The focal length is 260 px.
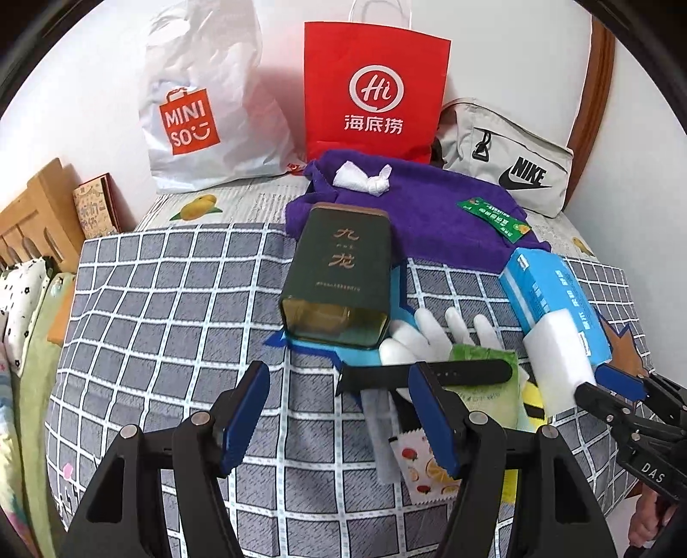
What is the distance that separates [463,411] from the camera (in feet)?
0.253

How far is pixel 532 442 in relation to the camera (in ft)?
0.199

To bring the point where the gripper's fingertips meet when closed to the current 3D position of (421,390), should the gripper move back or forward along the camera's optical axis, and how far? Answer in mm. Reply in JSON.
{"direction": "back", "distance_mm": 31}

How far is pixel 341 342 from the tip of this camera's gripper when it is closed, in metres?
0.091

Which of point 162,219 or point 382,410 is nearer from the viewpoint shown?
point 382,410

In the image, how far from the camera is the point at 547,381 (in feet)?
0.532

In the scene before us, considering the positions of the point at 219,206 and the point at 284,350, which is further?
the point at 219,206

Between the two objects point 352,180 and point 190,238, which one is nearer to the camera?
point 190,238

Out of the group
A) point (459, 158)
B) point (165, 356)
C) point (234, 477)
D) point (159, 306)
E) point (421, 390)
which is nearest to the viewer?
point (421, 390)

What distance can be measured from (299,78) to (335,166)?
0.722 feet

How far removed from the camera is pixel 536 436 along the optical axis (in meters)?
0.061

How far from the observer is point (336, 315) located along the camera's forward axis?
18.7 centimetres

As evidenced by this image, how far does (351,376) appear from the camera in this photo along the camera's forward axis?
20.1cm

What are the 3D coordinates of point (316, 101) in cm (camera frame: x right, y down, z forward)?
(-3.6, -31.4, 33.3)

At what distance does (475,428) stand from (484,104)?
52.7 centimetres

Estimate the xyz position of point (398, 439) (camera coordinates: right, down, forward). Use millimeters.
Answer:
(40, 95, 157)

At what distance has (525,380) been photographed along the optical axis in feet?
0.558

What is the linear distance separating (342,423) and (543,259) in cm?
27.2

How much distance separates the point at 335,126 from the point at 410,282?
29.7 centimetres

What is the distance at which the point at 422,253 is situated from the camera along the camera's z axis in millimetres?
284

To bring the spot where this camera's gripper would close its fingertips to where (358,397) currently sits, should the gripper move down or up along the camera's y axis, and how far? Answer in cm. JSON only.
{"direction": "down", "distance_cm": 4.2}

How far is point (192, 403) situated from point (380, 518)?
16.8cm

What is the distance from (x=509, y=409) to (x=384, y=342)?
0.112 m

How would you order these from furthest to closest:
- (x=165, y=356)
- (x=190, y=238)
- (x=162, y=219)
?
(x=162, y=219), (x=190, y=238), (x=165, y=356)

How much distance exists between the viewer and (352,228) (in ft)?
0.734

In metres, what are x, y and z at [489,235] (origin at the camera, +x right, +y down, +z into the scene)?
(0.217, -0.091, 0.328)

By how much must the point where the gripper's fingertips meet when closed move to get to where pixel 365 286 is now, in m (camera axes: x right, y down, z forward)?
(0.019, -0.043, 0.055)
